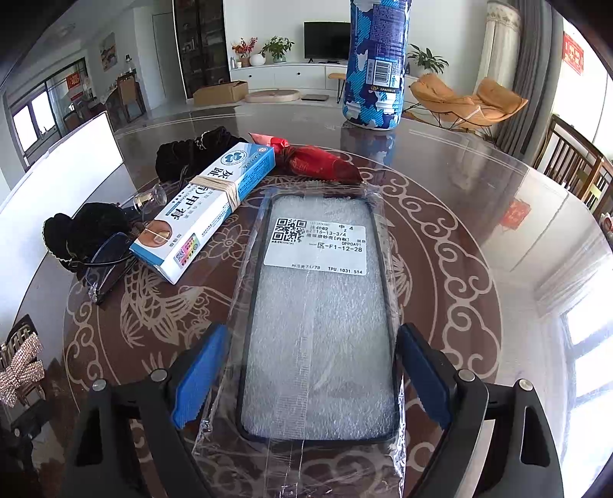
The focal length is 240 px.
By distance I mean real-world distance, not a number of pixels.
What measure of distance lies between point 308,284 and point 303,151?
0.414 ft

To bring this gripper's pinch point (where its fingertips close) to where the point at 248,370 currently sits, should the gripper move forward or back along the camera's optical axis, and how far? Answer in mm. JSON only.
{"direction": "back", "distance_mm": 20}

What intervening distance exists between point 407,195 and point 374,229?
63mm

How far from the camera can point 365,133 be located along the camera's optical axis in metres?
0.287

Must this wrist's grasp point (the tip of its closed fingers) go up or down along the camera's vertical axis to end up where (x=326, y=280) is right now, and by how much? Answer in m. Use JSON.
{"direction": "up", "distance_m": 0.026}

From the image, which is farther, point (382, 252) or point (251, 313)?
point (382, 252)

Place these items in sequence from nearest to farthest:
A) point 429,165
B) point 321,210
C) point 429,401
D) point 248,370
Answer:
point 429,401
point 248,370
point 321,210
point 429,165

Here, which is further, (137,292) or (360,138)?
(360,138)

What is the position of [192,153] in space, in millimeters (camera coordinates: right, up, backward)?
(-124, 115, -207)

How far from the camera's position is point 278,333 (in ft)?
0.399

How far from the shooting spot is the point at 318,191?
0.628 feet

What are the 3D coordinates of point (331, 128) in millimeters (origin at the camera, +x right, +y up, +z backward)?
(30, 191, -296)

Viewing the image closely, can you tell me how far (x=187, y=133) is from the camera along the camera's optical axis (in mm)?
332

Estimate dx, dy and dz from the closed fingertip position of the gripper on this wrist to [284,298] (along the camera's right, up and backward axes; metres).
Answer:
(-0.016, 0.016, -0.005)

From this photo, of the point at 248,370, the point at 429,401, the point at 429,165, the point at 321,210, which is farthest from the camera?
the point at 429,165

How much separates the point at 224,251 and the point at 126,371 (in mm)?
109

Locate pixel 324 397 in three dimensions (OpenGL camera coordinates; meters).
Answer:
(0.007, -0.065, -0.101)

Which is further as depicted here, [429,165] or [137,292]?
[429,165]

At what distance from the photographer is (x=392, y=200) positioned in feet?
0.629

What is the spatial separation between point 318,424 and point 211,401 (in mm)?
55

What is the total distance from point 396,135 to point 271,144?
19.3 centimetres

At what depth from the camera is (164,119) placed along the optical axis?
1.414 ft

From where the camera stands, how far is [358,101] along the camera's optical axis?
0.864 feet

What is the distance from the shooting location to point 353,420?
9.3 cm

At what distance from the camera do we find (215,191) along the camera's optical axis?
16.0 cm

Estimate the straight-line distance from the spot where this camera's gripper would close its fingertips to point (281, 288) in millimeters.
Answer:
30

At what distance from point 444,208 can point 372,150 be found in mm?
116
